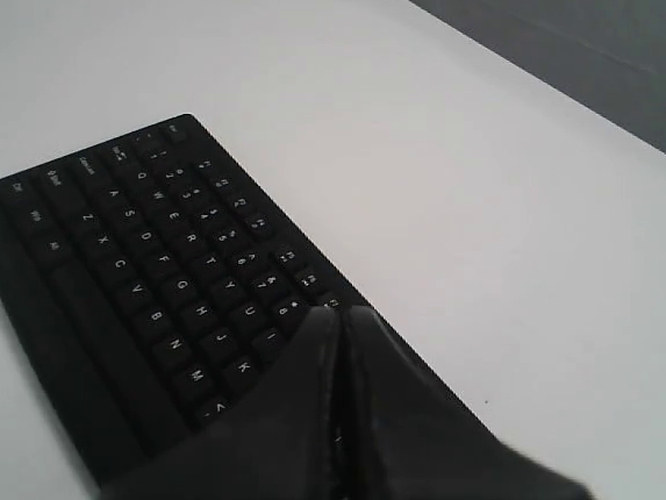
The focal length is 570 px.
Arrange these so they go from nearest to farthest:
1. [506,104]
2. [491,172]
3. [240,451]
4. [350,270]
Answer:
[240,451], [350,270], [491,172], [506,104]

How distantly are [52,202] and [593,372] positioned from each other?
313 mm

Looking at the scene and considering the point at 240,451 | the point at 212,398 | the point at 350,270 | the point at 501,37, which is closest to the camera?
the point at 240,451

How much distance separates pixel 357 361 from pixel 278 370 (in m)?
0.013

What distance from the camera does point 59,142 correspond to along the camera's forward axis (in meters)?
0.371

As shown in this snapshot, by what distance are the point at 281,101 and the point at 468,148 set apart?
0.149 m

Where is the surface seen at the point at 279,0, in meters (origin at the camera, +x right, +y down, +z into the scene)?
(-0.051, -0.238, 0.537)

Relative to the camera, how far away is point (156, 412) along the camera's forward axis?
0.253 meters

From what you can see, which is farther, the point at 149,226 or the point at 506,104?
the point at 506,104

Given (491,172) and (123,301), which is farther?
(491,172)

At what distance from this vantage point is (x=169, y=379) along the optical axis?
26.3 centimetres

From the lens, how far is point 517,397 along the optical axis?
30.8 centimetres

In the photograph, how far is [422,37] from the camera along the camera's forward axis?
0.534m

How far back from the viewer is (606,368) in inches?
12.95

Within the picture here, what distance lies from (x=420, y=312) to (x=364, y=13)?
1.120 ft

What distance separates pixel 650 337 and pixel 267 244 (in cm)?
23.3

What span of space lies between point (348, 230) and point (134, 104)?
183mm

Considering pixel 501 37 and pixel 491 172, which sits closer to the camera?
pixel 491 172

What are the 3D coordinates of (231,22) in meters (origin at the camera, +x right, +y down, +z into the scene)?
(-0.089, -0.201, 0.499)

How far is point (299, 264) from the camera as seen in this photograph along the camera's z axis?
12.28 inches

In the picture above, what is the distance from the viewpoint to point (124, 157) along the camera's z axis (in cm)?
34.4

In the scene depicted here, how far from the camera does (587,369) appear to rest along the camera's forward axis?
1.070ft

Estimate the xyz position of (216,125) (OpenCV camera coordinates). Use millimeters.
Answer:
(-84, -90, 408)
